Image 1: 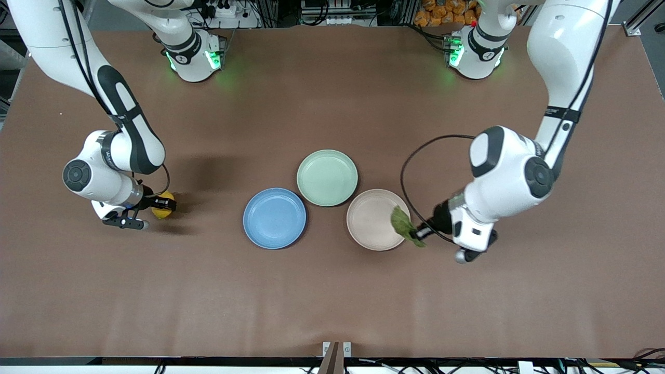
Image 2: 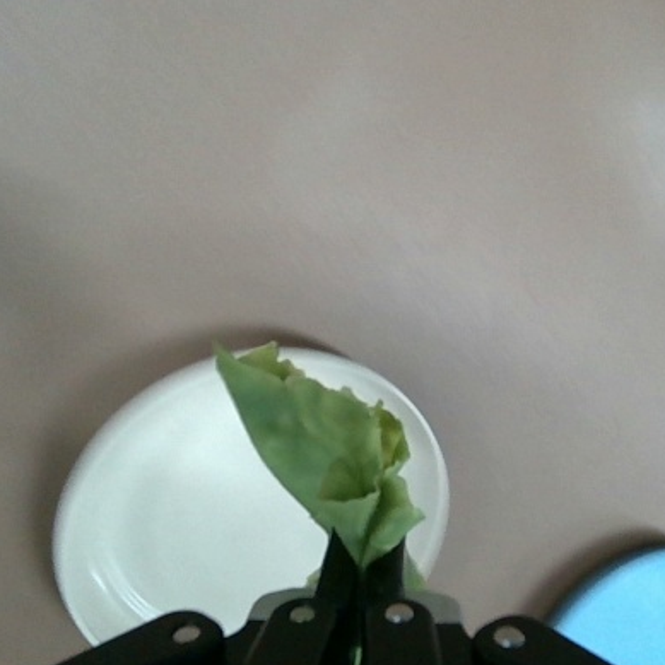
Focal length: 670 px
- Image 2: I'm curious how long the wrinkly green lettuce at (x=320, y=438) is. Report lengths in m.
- 0.055 metres
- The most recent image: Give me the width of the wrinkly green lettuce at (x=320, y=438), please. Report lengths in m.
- 0.026 metres
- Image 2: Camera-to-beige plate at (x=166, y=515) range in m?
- 0.333 metres
